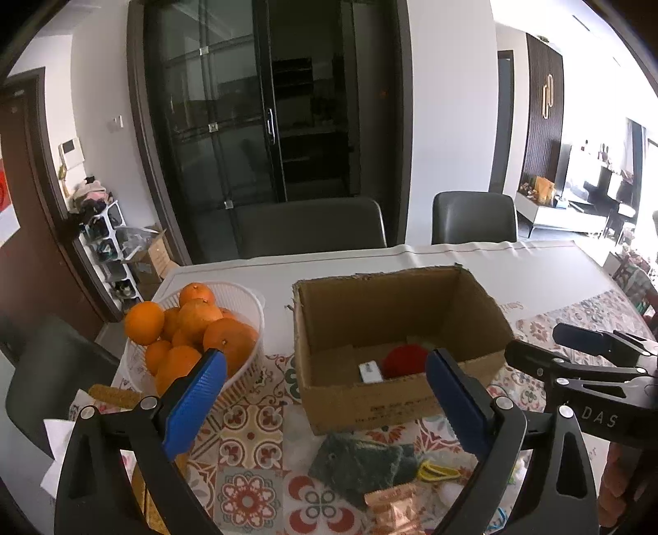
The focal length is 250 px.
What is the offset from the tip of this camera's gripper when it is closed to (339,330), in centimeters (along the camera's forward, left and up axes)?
(23.4, -2.0, -3.9)

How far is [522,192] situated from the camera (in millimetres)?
1985

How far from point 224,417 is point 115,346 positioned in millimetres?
1676

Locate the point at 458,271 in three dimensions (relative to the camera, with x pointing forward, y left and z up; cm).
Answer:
(31.7, -18.4, 1.2)

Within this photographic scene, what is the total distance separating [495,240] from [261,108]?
1.28 m

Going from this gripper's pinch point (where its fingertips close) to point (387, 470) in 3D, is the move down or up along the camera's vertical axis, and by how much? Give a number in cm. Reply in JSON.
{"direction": "down", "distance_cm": 18.1}

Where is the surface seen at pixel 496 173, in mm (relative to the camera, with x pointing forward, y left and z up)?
(2360, -2072, 1298)

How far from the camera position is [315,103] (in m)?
1.31

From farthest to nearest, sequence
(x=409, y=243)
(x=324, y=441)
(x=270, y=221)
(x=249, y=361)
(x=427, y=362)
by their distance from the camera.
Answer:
(x=409, y=243) → (x=270, y=221) → (x=249, y=361) → (x=324, y=441) → (x=427, y=362)

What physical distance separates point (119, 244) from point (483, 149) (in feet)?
7.81

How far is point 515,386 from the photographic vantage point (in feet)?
0.99

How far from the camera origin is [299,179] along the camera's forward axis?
5.629 feet

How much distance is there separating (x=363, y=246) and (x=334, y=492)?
541 millimetres

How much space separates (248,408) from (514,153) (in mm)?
3195

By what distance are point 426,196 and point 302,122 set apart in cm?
91.6

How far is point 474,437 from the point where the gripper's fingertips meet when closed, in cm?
8.7

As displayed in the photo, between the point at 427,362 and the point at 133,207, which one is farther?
the point at 133,207

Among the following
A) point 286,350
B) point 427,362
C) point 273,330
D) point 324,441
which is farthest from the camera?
point 273,330

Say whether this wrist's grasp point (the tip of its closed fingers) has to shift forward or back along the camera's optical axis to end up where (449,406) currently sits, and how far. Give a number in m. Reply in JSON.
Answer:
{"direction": "back", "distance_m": 0.048}

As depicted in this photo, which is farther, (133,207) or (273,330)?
(133,207)

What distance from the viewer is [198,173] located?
1311 millimetres

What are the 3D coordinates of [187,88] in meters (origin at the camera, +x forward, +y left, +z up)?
(0.960, 0.787, 1.083)

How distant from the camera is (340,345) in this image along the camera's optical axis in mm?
389

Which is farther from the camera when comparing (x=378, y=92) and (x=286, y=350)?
(x=378, y=92)

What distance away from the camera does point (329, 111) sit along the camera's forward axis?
135.9 cm

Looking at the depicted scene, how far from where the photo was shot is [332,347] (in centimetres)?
38.8

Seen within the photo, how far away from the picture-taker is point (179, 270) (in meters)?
0.62
